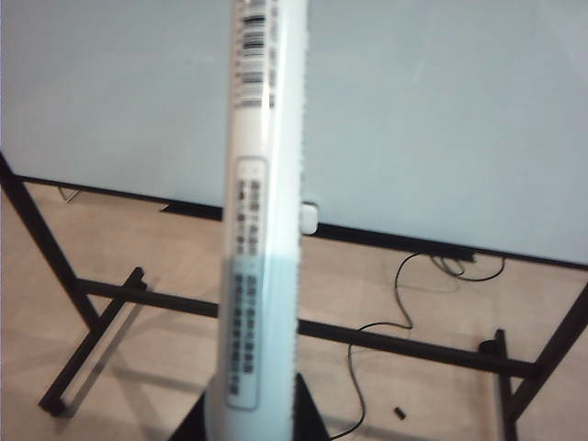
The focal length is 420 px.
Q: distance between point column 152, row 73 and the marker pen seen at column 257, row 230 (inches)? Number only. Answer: 26.9
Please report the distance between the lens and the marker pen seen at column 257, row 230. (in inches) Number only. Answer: 2.9
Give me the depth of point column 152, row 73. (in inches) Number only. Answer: 26.5
